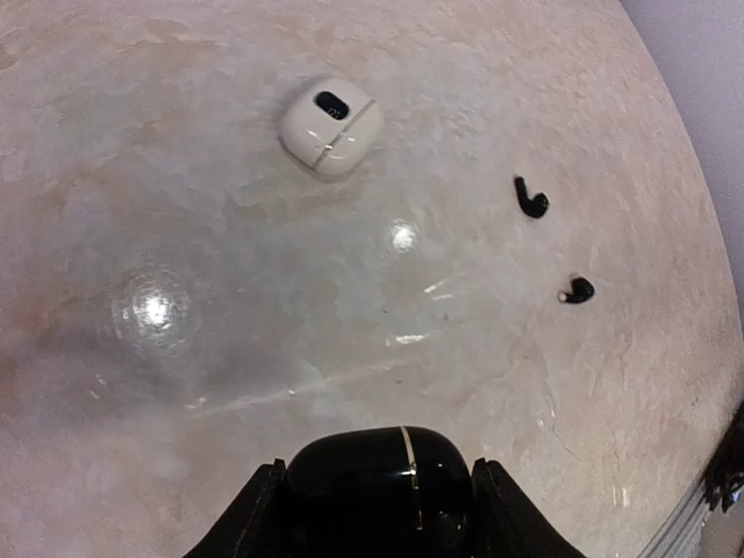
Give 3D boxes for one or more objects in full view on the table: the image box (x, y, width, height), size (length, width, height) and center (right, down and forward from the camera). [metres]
1. white earbud case: [279, 78, 105, 98], [0.048, 0.043, 0.025], [-0.023, -0.076, 0.201] m

